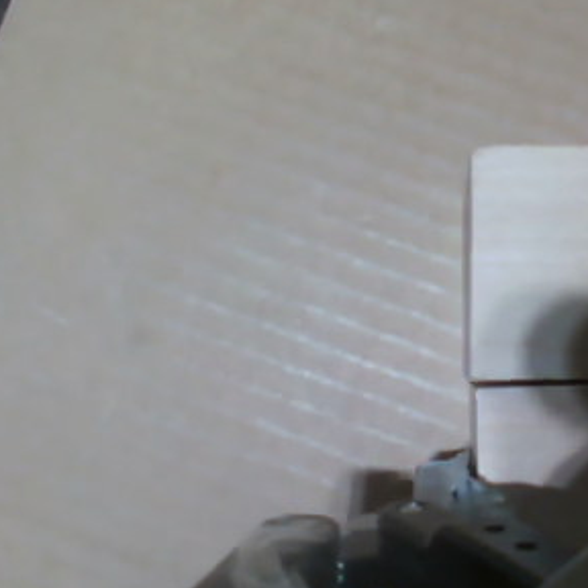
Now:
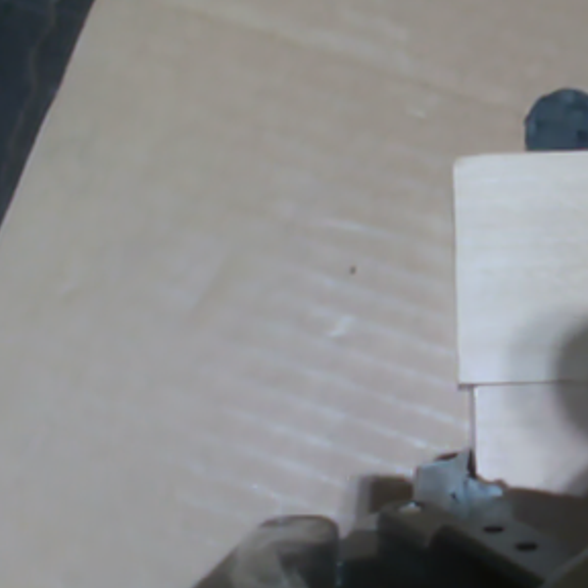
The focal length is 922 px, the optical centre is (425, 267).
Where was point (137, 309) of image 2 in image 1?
[158, 30]
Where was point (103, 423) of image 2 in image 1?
[130, 138]
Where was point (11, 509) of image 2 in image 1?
[44, 219]
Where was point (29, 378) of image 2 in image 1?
[56, 98]
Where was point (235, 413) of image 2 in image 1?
[259, 125]
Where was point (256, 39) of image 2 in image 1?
out of view
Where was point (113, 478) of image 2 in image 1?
[143, 188]
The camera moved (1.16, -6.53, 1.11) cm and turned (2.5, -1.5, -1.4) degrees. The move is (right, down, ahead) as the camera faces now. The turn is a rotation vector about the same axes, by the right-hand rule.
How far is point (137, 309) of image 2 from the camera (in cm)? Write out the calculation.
In image 1: (158, 30)
Lens distortion: small
Without the rotation = (158, 30) rotated by (-2.5, 1.5, 1.4) degrees = (192, 68)
Shift in y = 68 - 309 = -241 px
Pixels from centre = 68 - 267 = -199 px
Depth = (focal length * move down - pixels from centre * move ahead) / shift = (922 * (-6.53) - (-199) * 1.11) / (-241) = (-6020.66 - (-220.89)) / (-241) = -5799.77 / (-241) = 24.1 cm
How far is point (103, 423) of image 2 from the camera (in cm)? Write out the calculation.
In image 1: (130, 138)
Lens distortion: small
Without the rotation = (130, 138) rotated by (-2.5, 1.5, 1.4) degrees = (161, 173)
Shift in y = 173 - 423 = -250 px
Pixels from centre = 173 - 267 = -94 px
Depth = (focal length * move down - pixels from centre * move ahead) / shift = (922 * (-6.53) - (-94) * 1.11) / (-250) = (-6020.66 - (-104.34)) / (-250) = -5916.32 / (-250) = 23.7 cm
